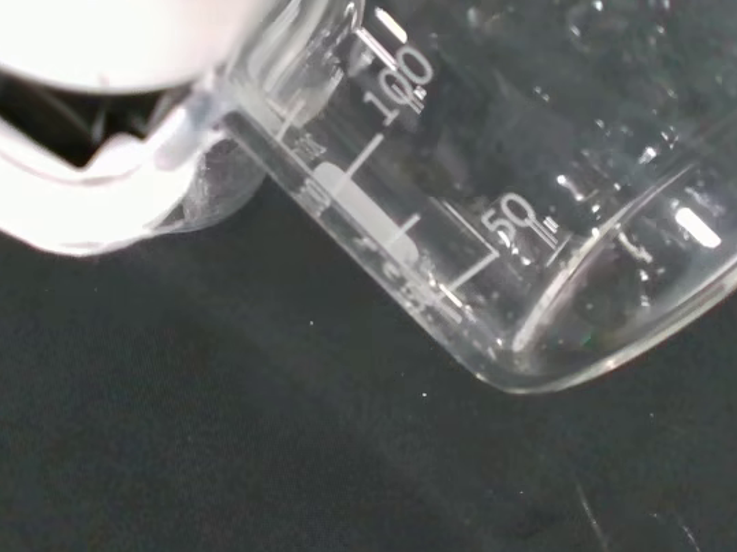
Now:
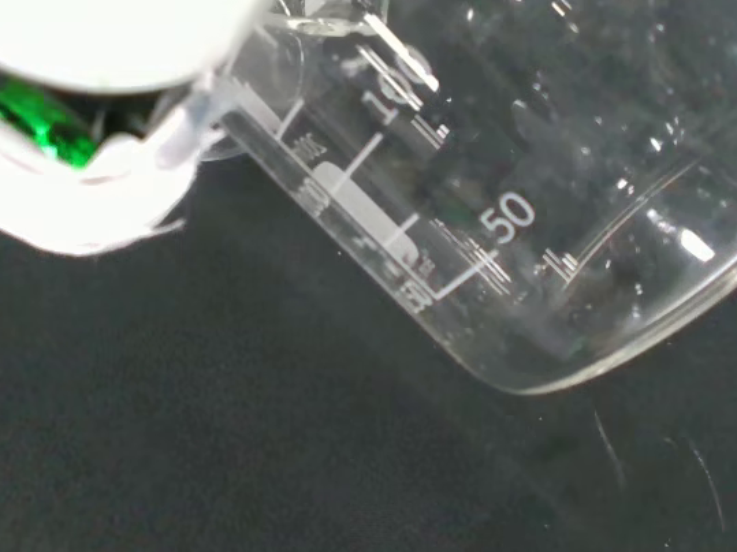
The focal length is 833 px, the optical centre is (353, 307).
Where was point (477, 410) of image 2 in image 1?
[455, 483]
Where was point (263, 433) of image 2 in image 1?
[231, 507]
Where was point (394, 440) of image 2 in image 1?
[369, 515]
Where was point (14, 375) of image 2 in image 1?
out of view
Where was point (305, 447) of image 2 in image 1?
[275, 522]
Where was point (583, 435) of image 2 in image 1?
[566, 509]
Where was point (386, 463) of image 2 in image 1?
[360, 539]
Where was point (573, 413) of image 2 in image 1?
[555, 486]
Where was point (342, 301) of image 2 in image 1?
[314, 370]
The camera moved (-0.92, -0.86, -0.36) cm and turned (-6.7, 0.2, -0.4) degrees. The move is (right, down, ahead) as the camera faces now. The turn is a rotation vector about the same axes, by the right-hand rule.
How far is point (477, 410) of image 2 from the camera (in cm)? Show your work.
In image 1: (455, 483)
Lens distortion: small
Without the rotation = (455, 483) rotated by (6.7, -0.2, 0.4) degrees = (449, 384)
Parallax in x = 449 - 477 = -28 px
Pixels from centre = 449 - 353 = 96 px
Depth = (focal length × move right - pixels from centre × move ahead) / parallax = (833 × (-0.92) - 96 × (-0.36)) / (-28) = (-766.36 - (-34.56)) / (-28) = -731.8 / (-28) = 26.1 cm
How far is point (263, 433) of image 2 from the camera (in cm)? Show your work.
In image 1: (231, 507)
Lens distortion: small
Without the rotation = (231, 507) rotated by (6.7, -0.2, 0.4) degrees = (230, 406)
Parallax in x = 230 - 263 = -33 px
Pixels from centre = 230 - 353 = -123 px
Depth = (focal length × move right - pixels from centre × move ahead) / parallax = (833 × (-0.92) - (-123) × (-0.36)) / (-33) = (-766.36 - 44.28) / (-33) = -810.64 / (-33) = 24.6 cm
